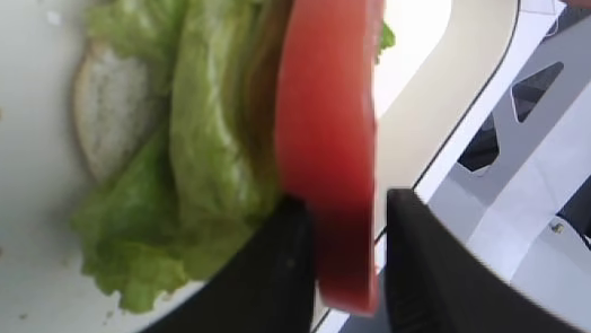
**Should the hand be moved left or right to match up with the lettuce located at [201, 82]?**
Left, that's it.

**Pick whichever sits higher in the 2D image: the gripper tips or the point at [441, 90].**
In the 2D image, the point at [441, 90] appears higher than the gripper tips.

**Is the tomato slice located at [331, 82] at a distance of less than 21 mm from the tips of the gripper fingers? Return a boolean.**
False

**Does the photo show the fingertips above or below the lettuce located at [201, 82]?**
The fingertips appear below the lettuce located at [201, 82] in the photo.

